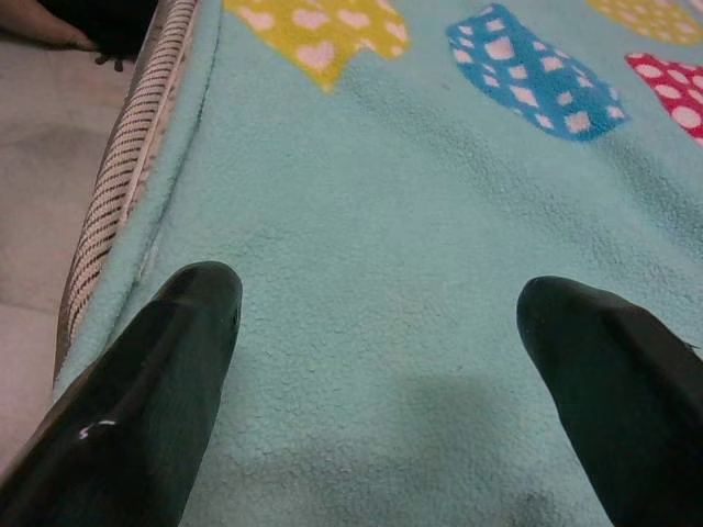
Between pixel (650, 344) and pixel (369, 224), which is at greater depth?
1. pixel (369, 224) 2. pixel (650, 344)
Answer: 1
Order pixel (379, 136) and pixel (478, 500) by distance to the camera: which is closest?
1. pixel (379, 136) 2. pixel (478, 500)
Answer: 2
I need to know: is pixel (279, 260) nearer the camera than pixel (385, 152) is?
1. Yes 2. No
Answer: 1
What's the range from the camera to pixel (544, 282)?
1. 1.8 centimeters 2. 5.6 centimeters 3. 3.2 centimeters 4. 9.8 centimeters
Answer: 4
